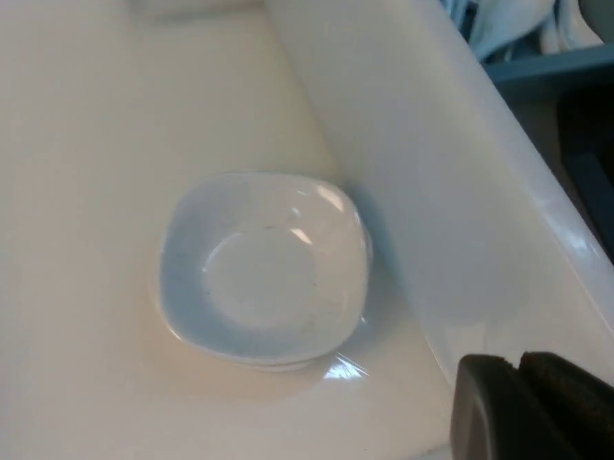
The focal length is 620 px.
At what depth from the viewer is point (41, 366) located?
365 millimetres

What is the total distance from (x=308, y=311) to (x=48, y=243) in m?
0.176

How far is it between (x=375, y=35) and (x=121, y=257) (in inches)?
8.32

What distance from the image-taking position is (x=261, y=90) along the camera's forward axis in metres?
0.481

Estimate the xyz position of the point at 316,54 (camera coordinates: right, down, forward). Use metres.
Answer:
(0.007, -0.125, 0.445)

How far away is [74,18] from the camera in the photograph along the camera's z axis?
48.8 centimetres

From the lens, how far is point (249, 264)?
41.1 cm

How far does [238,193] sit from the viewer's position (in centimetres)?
43.2

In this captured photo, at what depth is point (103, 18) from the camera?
0.491 meters

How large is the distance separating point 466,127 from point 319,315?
0.150 metres

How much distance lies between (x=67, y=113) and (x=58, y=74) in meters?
0.038

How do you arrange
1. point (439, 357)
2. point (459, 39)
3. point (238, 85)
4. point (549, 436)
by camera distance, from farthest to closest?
point (238, 85)
point (439, 357)
point (459, 39)
point (549, 436)

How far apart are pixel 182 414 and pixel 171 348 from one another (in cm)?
4.1

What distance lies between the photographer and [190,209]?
42.2 cm

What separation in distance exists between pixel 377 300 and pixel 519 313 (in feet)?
0.367

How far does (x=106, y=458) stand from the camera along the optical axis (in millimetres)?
346

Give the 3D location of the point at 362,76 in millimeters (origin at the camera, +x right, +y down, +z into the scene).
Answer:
(34, -97, 397)

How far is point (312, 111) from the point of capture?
47.8cm

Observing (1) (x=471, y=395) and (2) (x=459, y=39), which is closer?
(1) (x=471, y=395)

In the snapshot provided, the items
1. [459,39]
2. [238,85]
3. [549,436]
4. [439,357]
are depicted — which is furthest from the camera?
[238,85]

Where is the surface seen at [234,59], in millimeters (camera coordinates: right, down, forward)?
(-57, -134, 490)

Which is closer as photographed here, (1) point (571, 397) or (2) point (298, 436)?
(1) point (571, 397)

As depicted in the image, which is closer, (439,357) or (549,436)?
(549,436)
